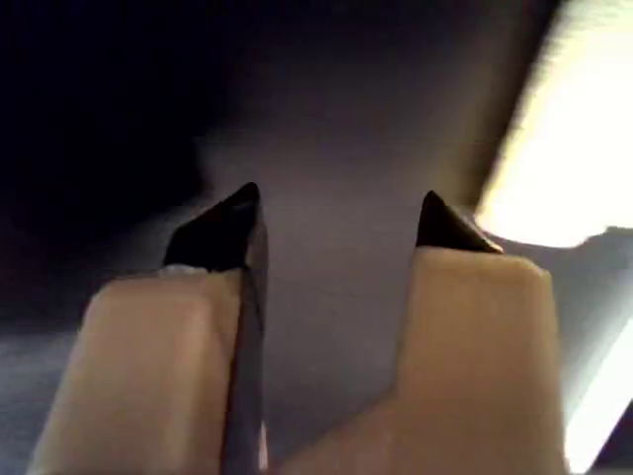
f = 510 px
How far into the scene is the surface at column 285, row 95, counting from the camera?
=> Looks like 159 mm.
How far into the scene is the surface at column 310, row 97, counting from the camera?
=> Looks like 163 mm.
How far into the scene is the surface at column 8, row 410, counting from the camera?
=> Looks like 157 mm.
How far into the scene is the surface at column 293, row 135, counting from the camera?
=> Looks like 166 mm.
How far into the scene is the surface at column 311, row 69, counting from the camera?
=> Looks like 159 mm.
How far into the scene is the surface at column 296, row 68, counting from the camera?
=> Looks like 157 mm.
